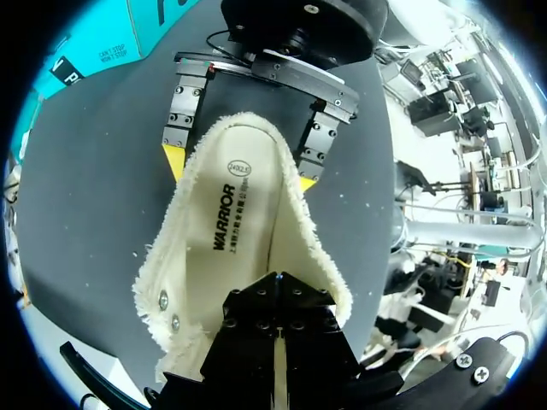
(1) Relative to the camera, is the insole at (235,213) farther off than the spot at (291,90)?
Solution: No
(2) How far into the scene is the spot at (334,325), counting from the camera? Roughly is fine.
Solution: About 6 cm
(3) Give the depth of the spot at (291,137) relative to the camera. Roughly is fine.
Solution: About 18 cm
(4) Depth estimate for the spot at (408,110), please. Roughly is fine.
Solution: About 143 cm
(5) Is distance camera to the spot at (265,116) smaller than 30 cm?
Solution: Yes
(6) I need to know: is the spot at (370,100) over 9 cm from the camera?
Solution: Yes
